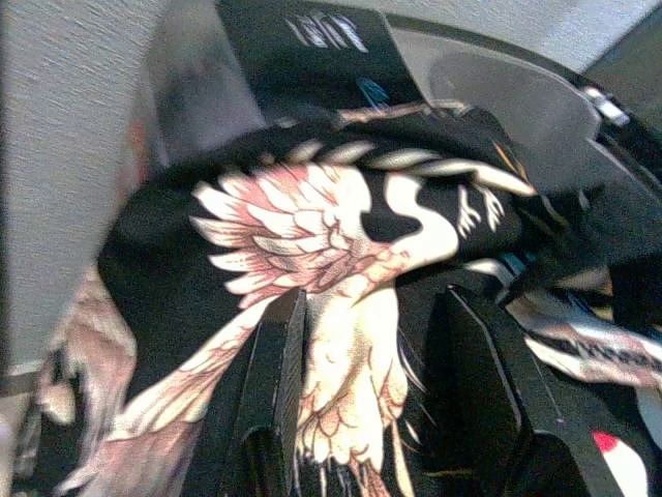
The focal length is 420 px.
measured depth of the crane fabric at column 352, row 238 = 115 millimetres
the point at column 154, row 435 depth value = 114 millimetres
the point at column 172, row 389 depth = 116 millimetres
